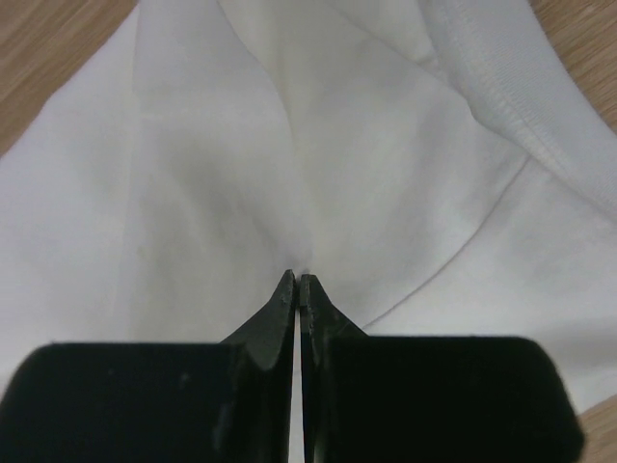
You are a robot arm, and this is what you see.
What's the range from the camera to the point at (372,45)?
(a) 150 millimeters
(b) 84 millimeters
(a)
Let me know the depth of the point at (204,291).
(a) 170 millimeters
(b) 359 millimeters
(a)
Is the point at (379,46) more than 300 millimeters from where the picture was taken?
(a) Yes
(b) No
(b)
